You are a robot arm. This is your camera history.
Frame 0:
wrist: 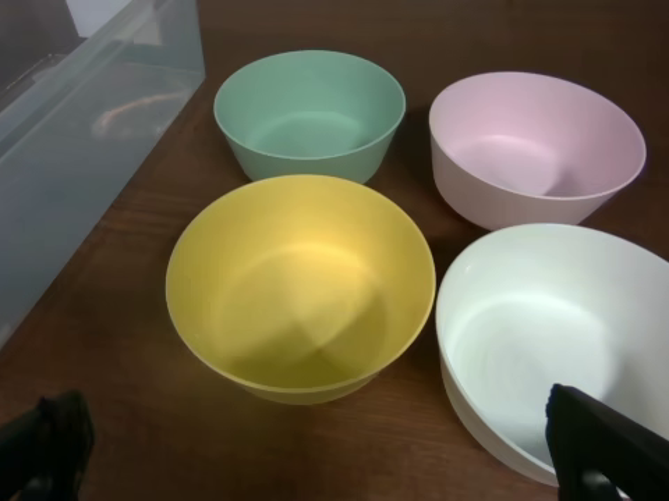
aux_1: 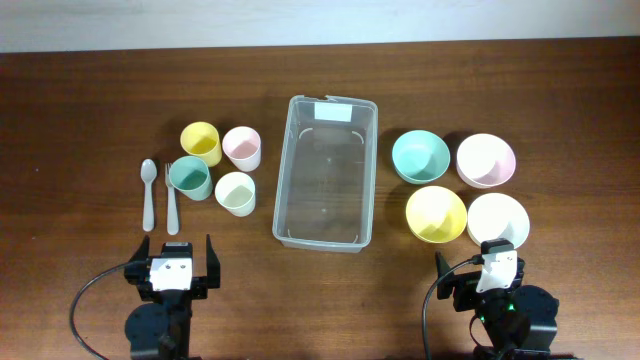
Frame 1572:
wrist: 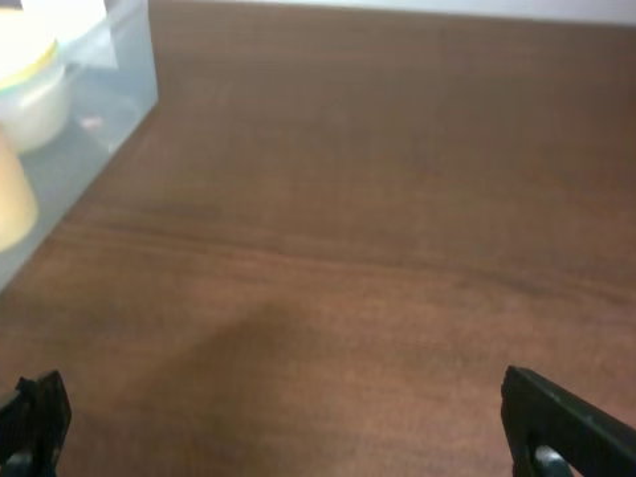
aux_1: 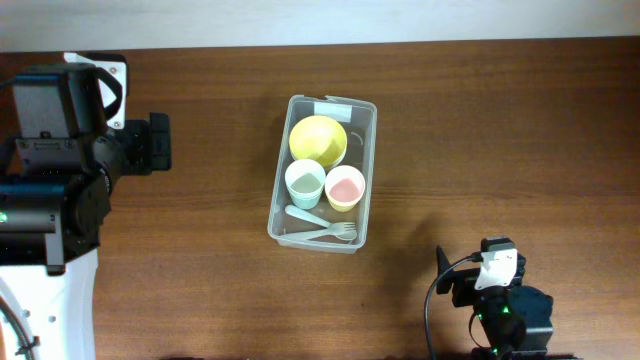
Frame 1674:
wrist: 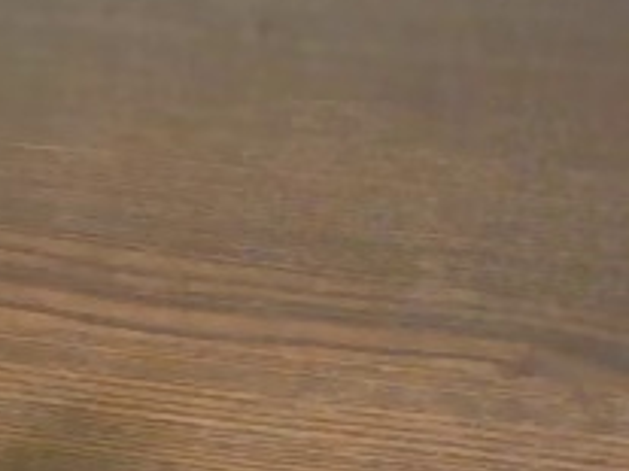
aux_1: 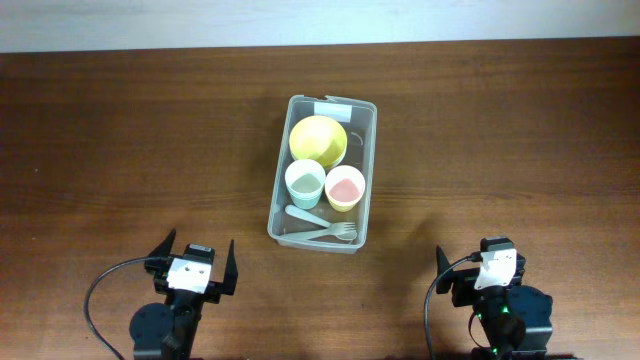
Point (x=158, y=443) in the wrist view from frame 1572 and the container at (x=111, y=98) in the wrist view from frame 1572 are 23.4 cm apart.
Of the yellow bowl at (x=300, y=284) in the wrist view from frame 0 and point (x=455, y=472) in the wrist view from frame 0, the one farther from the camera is the yellow bowl at (x=300, y=284) in the wrist view from frame 0.
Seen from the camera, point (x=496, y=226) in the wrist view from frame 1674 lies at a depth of 31.7 cm.
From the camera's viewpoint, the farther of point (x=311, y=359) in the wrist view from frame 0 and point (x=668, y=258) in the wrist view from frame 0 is point (x=668, y=258) in the wrist view from frame 0.
